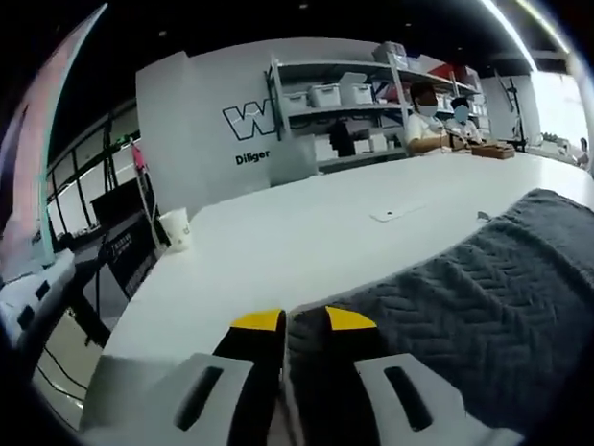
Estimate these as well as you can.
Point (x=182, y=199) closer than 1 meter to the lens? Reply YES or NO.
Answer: NO
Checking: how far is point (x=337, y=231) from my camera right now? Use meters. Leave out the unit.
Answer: 0.324
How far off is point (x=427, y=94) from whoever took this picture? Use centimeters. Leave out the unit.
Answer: 111.0
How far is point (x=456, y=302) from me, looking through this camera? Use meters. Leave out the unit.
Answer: 0.125
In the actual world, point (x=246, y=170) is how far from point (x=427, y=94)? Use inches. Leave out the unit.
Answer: 83.8
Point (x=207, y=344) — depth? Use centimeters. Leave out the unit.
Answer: 15.2
